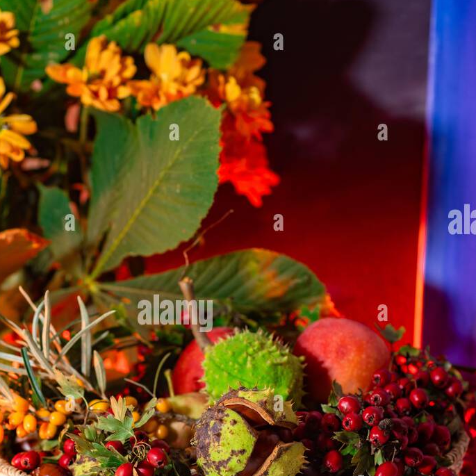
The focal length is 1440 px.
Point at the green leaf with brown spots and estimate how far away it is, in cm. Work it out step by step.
Pixel: (233, 283)
Endpoints: (101, 285), (322, 283)
Size in pixels = sqrt((322 - 101)^2 + (285 - 283)^2) = 221 px
Physical size: about 15.4 cm
Distance = focal length * physical size / size in pixels = 1440 * 15.4 / 221 = 100.3 cm
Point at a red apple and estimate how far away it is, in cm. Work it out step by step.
Pixel: (340, 356)
Endpoints: (305, 361), (389, 347)
Size in pixels = sqrt((389 - 305)^2 + (361 - 347)^2) = 85 px
Physical size: about 5.3 cm
Distance = focal length * physical size / size in pixels = 1440 * 5.3 / 85 = 89.8 cm
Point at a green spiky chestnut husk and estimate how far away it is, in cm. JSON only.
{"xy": [247, 444], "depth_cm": 76.5}
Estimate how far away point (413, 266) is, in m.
1.101
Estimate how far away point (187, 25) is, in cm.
104.9
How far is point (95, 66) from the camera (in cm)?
102.5
